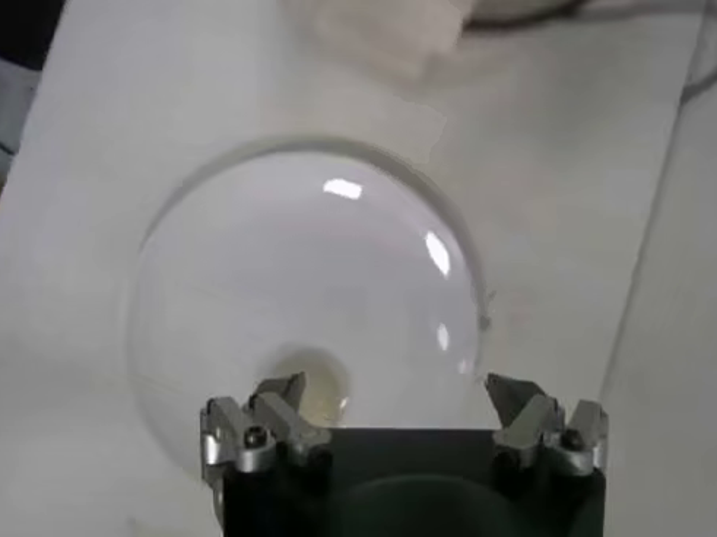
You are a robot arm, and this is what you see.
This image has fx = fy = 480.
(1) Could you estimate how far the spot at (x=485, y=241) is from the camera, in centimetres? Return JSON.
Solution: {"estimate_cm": 45.3}
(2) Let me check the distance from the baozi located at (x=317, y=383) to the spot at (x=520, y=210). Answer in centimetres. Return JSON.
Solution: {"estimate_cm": 25.1}
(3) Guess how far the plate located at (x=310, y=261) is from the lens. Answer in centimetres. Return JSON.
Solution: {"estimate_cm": 42.8}
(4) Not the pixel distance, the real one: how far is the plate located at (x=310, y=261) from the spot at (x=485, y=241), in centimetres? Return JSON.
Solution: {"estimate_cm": 16.7}
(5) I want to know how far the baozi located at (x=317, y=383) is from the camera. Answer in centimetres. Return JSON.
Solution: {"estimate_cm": 43.0}
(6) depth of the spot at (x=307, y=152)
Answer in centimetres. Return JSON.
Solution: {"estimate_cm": 41.7}
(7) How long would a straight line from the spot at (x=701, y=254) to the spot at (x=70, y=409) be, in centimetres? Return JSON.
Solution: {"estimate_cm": 61.8}
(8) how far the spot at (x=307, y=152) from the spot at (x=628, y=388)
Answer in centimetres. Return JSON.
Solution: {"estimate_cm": 39.1}
